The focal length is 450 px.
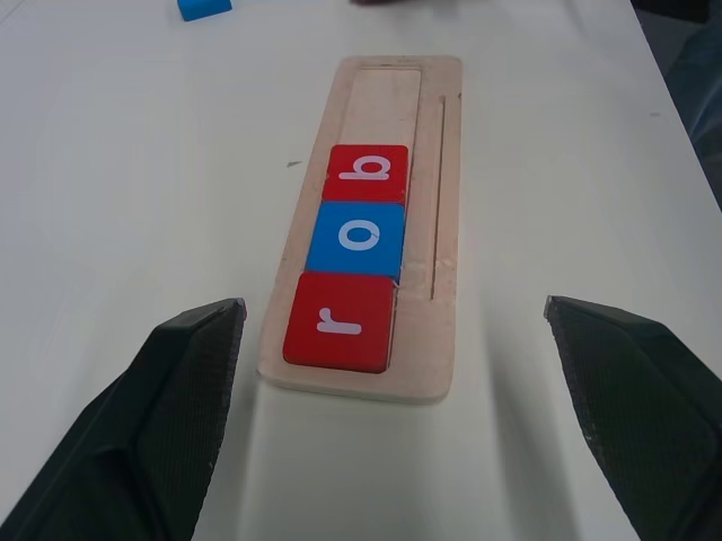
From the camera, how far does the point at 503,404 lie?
0.418ft

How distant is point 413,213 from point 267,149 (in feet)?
0.26

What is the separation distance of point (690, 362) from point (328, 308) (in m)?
0.09

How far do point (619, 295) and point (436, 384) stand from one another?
71 mm

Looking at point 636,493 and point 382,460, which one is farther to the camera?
point 382,460

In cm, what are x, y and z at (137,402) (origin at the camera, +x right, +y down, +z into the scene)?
(-3.2, 1.9, 6.3)

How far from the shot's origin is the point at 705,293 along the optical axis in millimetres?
146

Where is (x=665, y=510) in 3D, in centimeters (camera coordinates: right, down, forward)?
(4.5, 3.5, 6.5)

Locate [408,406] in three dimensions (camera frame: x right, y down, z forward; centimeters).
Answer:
(1.4, 3.9, 12.8)

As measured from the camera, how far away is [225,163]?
19.6cm

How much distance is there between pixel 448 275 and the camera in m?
0.15

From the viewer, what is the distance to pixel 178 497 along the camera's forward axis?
68 millimetres

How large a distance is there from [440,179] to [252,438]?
113 mm

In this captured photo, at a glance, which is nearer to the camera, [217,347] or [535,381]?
[217,347]

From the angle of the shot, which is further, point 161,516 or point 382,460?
point 382,460

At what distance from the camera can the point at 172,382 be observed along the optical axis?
0.07m

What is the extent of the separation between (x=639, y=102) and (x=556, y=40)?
6.0cm

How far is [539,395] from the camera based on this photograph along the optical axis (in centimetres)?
12.9

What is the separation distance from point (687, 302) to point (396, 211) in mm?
100

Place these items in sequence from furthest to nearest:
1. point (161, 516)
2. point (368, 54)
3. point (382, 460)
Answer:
point (368, 54) > point (382, 460) > point (161, 516)

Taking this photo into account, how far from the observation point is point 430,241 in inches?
6.05

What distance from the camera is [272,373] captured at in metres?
0.13

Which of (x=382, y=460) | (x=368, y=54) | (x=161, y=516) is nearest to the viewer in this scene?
(x=161, y=516)
